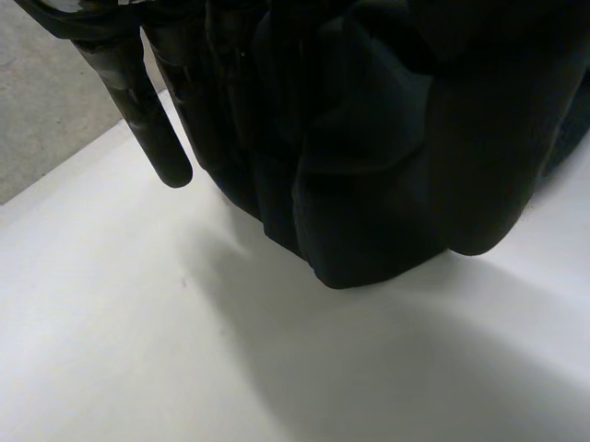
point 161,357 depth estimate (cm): 16.6
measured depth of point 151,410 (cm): 14.8
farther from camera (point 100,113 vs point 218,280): point 100,113
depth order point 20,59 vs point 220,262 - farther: point 20,59
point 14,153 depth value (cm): 54.7
